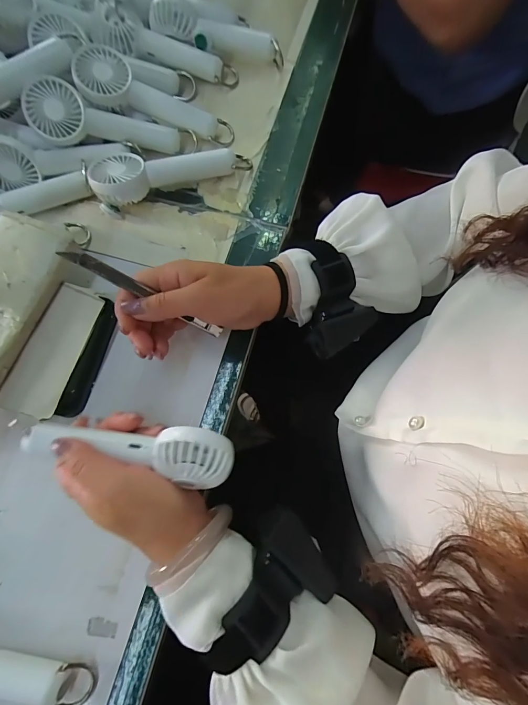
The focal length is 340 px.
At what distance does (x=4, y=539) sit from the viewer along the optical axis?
28.8cm

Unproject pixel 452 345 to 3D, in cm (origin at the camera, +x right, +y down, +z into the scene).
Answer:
(12.0, -0.4, 21.5)

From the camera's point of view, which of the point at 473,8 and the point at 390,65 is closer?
the point at 473,8

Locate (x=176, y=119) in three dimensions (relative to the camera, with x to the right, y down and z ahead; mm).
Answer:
(-97, -258, 376)

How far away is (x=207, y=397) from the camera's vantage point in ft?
1.053

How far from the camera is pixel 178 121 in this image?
14.86 inches

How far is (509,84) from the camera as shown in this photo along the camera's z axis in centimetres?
53.3

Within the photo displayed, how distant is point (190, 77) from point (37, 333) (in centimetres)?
34.6

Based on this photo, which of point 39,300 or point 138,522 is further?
point 39,300

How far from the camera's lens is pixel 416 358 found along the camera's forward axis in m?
0.240

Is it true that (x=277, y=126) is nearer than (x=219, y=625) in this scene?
No

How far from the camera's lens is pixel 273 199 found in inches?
14.56

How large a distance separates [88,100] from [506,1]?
46.0 cm

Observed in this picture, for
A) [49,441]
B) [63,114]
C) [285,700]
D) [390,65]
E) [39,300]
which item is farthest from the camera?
[390,65]

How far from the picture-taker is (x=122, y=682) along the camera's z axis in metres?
0.259

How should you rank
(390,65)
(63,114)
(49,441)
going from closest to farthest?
1. (49,441)
2. (63,114)
3. (390,65)

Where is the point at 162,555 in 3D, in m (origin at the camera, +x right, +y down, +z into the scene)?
(-0.066, 0.131, 0.220)

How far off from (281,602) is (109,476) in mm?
143

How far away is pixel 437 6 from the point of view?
37.5cm

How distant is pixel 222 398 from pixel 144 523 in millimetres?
126

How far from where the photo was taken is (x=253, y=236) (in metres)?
0.360

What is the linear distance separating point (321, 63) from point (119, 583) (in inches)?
23.27

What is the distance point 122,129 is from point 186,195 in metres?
0.091
